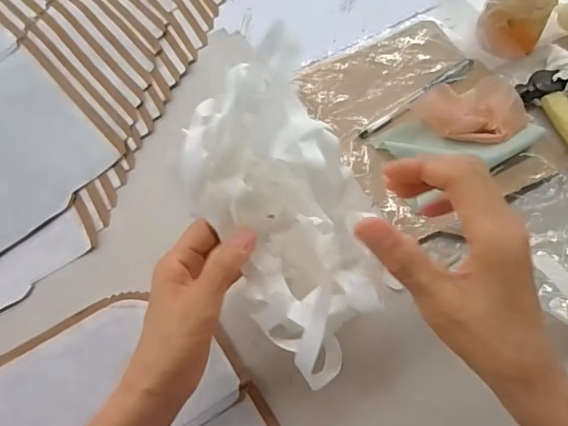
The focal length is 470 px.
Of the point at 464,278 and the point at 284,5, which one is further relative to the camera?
the point at 284,5

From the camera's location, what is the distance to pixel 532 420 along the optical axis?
24.2 cm

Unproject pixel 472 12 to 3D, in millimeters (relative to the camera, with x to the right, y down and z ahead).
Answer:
(208, -221, 521)

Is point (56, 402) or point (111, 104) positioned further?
point (111, 104)

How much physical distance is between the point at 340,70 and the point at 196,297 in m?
0.329

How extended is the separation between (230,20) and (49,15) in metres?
0.205

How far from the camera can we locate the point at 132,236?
460 millimetres

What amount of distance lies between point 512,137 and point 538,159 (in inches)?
1.21

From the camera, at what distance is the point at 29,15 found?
0.539 metres

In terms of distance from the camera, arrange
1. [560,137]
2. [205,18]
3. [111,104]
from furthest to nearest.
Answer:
[205,18] > [111,104] > [560,137]

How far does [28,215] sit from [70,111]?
0.115 m

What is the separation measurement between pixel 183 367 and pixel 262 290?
66 mm

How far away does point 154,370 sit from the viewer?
0.928 ft

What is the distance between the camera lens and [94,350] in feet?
1.325

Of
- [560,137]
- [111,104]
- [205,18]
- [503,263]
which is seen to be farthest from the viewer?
[205,18]

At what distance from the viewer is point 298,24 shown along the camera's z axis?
1.804ft

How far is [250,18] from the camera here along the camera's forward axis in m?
0.558

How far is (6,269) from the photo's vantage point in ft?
1.425

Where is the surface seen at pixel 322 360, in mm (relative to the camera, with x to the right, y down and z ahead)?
(27, 104, 334)

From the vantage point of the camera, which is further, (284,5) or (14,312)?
(284,5)

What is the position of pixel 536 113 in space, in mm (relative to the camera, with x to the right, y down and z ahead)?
(252, -99, 469)

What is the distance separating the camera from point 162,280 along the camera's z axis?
0.301 meters

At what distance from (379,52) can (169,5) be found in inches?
10.13
